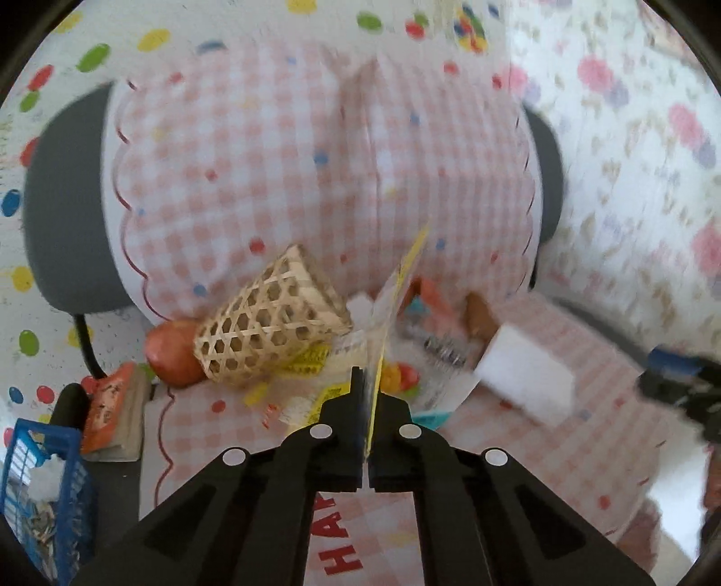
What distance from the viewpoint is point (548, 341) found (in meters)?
0.318

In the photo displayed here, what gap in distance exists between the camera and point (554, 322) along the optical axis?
0.354 metres

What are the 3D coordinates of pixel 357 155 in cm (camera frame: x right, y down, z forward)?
(-0.4, -15.3, 25.2)

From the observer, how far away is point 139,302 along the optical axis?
0.746 ft

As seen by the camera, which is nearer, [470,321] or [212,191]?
[212,191]

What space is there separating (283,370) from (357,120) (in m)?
0.260

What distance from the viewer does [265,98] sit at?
193 millimetres

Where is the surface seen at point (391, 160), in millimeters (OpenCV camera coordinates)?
(31, -156, 266)

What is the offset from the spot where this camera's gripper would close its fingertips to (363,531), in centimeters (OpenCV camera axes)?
(0.2, 10.6, 0.2)

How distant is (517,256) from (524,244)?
24 millimetres

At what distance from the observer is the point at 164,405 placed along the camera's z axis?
0.680 feet

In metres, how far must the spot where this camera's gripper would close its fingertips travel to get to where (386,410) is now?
0.039

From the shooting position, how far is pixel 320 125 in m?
0.215

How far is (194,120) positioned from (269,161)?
9.2 cm

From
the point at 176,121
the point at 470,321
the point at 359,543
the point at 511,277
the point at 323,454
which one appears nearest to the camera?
the point at 323,454

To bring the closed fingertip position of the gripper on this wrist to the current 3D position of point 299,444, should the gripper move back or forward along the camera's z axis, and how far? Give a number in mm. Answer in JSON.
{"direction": "back", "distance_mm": 60}

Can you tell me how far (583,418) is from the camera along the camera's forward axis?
0.201 meters

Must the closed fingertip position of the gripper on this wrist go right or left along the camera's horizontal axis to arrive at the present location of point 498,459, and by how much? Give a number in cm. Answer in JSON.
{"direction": "right", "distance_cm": 3.8}

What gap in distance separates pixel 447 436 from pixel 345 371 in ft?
0.334

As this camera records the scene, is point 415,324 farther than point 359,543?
Yes

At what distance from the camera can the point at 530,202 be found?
0.363 meters

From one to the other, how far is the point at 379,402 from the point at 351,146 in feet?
0.807

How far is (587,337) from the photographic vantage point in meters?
0.315

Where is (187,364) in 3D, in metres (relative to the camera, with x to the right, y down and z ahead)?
(-0.171, 0.057, 0.229)

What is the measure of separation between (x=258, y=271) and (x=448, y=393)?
8.20 inches

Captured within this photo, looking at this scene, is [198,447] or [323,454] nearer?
[323,454]

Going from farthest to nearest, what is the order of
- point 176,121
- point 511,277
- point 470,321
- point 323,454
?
1. point 511,277
2. point 470,321
3. point 176,121
4. point 323,454
